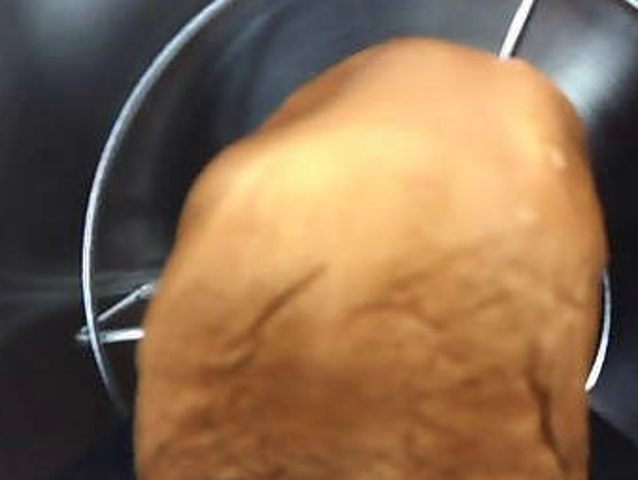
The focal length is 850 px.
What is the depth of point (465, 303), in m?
0.077
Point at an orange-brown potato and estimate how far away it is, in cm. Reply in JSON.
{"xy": [374, 365], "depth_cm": 7.6}
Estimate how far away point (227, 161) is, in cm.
8.4
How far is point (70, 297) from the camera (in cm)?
14.9
